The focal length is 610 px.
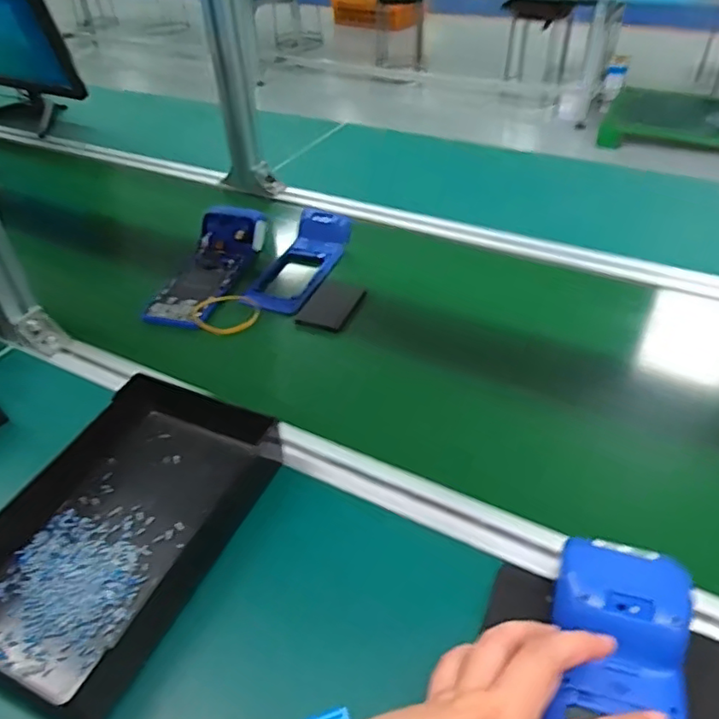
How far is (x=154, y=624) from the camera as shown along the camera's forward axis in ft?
1.366

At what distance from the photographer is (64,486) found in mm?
516

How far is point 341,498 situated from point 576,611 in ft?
0.631

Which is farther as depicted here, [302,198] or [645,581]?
[302,198]

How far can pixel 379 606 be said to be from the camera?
1.546ft

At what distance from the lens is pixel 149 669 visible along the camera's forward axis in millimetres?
426

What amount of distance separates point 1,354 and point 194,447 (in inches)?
11.28

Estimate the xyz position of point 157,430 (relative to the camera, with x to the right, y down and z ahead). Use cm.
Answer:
(-19.2, 6.8, 58.2)

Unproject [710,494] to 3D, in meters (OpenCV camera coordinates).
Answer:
(0.951, 0.367, 1.657)

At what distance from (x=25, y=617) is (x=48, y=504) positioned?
0.291ft

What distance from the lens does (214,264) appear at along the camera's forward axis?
2.749 ft

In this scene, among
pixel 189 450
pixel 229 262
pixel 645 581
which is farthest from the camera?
pixel 229 262

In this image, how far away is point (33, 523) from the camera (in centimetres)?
49.6

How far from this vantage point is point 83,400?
2.213 ft

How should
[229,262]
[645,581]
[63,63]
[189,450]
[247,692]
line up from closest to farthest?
[645,581] → [247,692] → [189,450] → [229,262] → [63,63]

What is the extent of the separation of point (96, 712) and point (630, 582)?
1.171 ft

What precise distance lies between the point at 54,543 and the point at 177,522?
0.097m

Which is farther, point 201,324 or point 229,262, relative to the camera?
point 229,262

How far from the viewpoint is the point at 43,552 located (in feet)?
1.600

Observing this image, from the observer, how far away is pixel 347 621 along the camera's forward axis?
1.530 feet

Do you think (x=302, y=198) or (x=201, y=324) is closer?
(x=201, y=324)

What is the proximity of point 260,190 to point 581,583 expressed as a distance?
837mm

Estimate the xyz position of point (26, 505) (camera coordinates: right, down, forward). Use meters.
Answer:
(-0.265, 0.117, 0.486)
